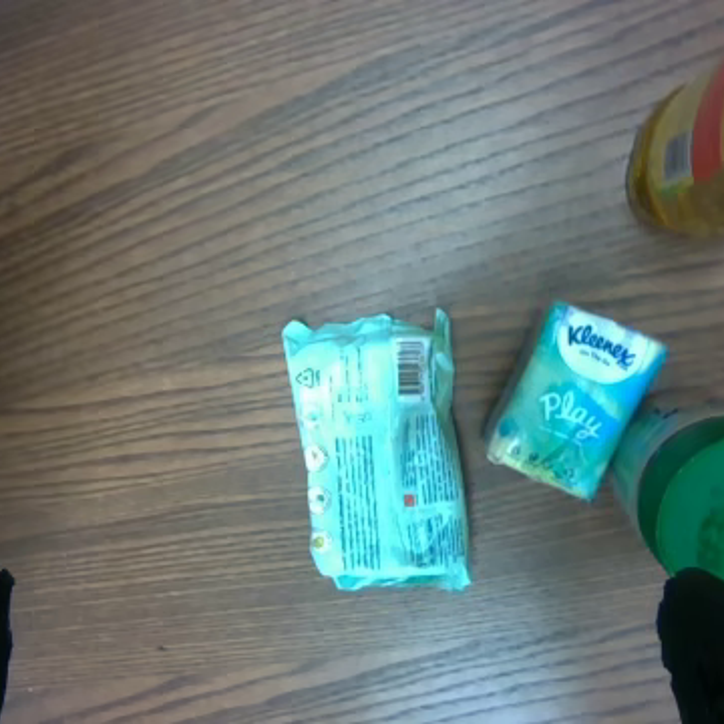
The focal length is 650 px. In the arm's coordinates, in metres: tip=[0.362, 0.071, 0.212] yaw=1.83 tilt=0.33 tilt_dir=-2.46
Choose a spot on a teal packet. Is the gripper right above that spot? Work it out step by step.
Teal packet: at (371, 365)
Spot straight below the gripper: (415, 383)
Error right in the image ≈ -0.020 m
Error up in the image ≈ 0.007 m
Image right, in the arm's axes = (cos(yaw), sin(yaw)) = (cos(1.83), sin(1.83)) = (-0.256, 0.967)
Image up, in the arm's axes = (-sin(yaw), cos(yaw)) = (-0.967, -0.256)
Move = error right · image right + error up · image up = -0.020 · (-0.256, 0.967) + 0.007 · (-0.967, -0.256) = (-0.002, -0.021) m
Goal = tip + move = (0.362, 0.071) + (-0.002, -0.021) = (0.360, 0.050) m
Length of the move = √((-0.002)² + (-0.021)²) = 0.021 m
Lined up (within 0.02 m)? 0.021 ≥ 0.02, so no
